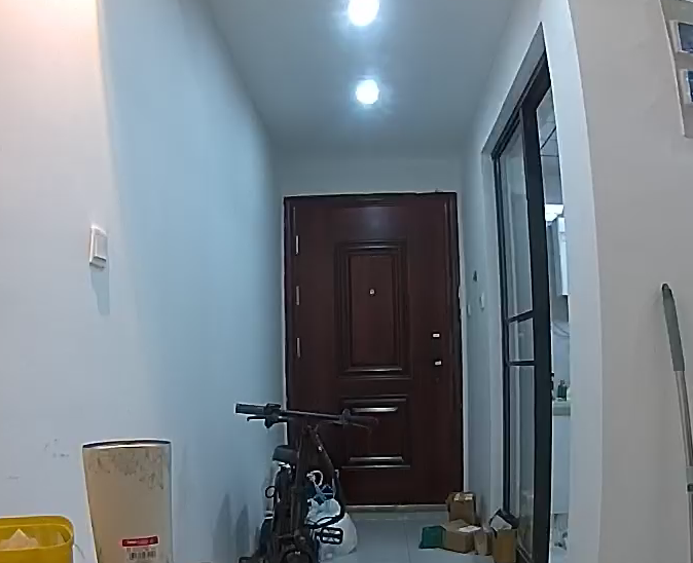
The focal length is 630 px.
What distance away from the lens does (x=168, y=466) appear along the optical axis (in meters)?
0.529

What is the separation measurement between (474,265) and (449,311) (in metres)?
0.482

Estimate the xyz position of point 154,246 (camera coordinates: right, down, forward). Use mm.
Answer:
(-575, -121, 1854)

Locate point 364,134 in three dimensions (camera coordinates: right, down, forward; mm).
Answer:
(110, -959, 4016)

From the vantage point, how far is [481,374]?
3.749 m

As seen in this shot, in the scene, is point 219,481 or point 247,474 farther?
point 247,474

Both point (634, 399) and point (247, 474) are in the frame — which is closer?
point (634, 399)

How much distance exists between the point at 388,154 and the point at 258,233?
1.324m

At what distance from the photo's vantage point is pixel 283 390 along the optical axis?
4.235m

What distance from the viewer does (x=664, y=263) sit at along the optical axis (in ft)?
5.249

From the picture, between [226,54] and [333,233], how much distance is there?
1844mm

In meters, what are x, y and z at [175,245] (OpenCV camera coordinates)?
(-0.567, -0.134, 2.062)

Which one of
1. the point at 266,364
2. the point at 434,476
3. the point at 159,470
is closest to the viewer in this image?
the point at 159,470

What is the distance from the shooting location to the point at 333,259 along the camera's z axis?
441.9cm

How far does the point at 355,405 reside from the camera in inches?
167.57

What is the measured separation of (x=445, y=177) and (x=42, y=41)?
353.1 centimetres

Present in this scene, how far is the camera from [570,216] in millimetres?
1846

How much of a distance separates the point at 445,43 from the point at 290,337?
2.329 m

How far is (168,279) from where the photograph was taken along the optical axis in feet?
6.510

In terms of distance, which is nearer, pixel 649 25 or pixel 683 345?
pixel 683 345

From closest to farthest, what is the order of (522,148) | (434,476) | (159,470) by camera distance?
(159,470) → (522,148) → (434,476)

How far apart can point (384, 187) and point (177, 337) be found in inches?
105.28

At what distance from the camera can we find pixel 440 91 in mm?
3352
